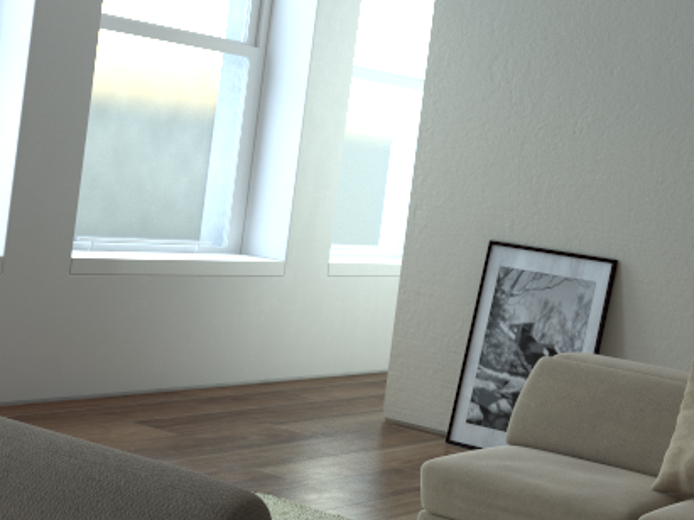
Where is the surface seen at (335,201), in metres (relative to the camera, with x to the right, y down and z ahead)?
(-0.06, -0.34, 8.71)

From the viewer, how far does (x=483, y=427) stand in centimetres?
711

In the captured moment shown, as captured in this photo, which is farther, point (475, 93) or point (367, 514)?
point (475, 93)

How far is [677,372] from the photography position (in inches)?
207

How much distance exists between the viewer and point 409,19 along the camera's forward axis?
9.67 meters

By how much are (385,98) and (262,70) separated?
122cm

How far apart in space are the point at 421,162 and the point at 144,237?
1544mm

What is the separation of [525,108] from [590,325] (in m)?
1.11

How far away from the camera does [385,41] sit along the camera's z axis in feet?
31.2

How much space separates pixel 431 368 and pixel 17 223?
210 cm

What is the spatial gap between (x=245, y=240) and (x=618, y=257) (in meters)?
2.52

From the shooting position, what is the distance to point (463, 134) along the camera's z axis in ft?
24.3

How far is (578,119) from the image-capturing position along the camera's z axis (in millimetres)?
7017

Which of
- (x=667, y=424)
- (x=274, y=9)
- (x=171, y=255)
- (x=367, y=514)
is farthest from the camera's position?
(x=274, y=9)

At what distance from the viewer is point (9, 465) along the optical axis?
6.15 feet

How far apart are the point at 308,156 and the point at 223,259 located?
801mm

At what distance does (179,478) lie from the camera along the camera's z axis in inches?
69.1

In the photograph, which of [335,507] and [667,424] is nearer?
[667,424]

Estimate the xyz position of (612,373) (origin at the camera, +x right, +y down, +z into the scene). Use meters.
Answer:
(0.92, 0.40, 5.19)

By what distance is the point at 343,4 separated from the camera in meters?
8.51

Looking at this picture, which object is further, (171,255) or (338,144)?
(338,144)

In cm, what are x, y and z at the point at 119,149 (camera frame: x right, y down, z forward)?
(-115, -57, 777)

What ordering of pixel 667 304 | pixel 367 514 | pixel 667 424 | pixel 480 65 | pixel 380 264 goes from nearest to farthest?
pixel 667 424 → pixel 367 514 → pixel 667 304 → pixel 480 65 → pixel 380 264
